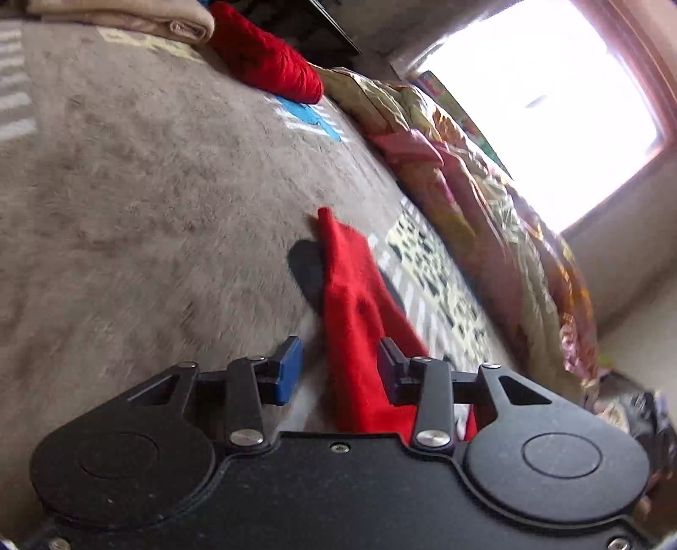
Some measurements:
depth to the surface at (341,91)	762 mm
depth to the surface at (372,408)	150 mm
depth to the surface at (590,389)	680 mm
